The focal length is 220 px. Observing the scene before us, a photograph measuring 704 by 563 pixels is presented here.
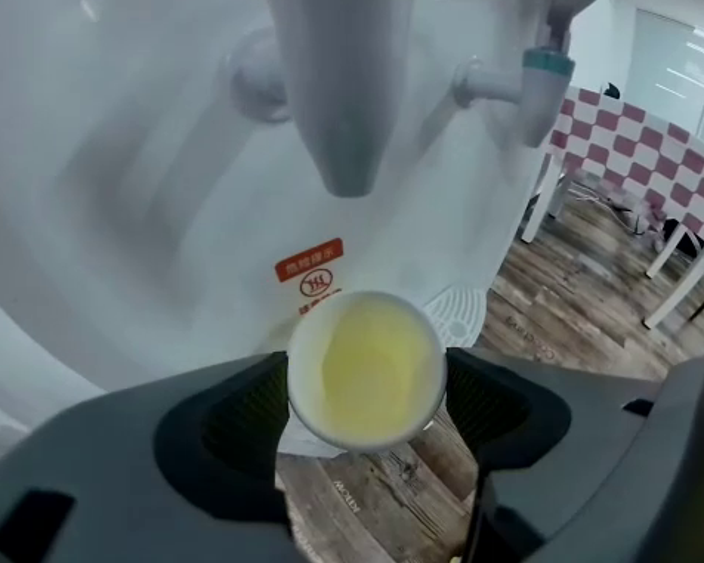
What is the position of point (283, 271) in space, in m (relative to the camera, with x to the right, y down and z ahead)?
(-0.028, -0.004, 0.089)

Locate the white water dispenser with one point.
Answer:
(82, 166)

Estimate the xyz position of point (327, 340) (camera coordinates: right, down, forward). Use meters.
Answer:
(-0.011, 0.027, 0.101)

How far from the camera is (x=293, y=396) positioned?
0.09 m

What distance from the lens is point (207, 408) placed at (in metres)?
0.05

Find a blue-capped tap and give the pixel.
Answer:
[537,92]

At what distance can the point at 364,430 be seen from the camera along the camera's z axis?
0.09 m

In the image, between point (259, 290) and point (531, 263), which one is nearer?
point (259, 290)

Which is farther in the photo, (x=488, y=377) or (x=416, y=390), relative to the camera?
(x=416, y=390)

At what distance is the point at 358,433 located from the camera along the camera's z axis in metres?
0.08

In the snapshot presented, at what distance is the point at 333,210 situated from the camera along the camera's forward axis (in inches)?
3.29

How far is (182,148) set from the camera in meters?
0.04

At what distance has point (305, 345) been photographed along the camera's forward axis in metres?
0.10

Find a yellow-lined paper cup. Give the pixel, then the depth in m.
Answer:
(366, 368), 0.101 m

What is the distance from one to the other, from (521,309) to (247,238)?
2.958 ft

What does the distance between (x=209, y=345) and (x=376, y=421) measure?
0.257 ft

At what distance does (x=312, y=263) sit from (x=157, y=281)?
2.32 inches

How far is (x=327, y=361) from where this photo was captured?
0.10 m

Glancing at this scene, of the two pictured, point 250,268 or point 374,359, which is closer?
point 250,268
